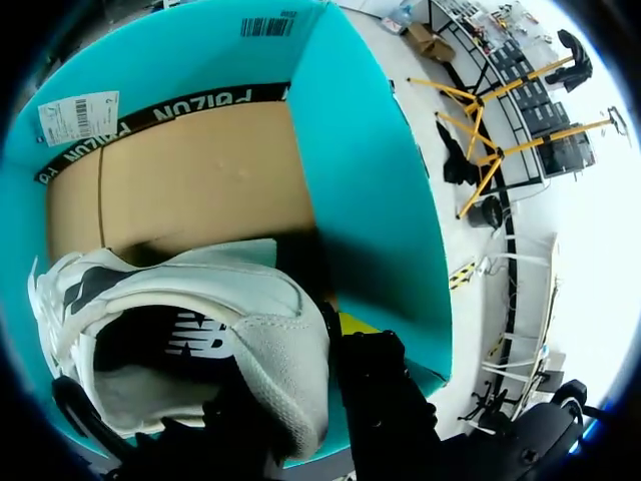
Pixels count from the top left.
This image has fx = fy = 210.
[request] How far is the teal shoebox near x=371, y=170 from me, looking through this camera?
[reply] Depth: 0.12m.
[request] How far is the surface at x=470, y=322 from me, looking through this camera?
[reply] Depth: 1.50m.
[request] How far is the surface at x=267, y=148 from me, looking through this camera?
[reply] Depth: 0.21m.
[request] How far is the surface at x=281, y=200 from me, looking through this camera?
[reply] Depth: 0.22m.
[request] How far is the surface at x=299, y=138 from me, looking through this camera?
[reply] Depth: 0.21m.
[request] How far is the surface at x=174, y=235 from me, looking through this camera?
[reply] Depth: 0.18m.
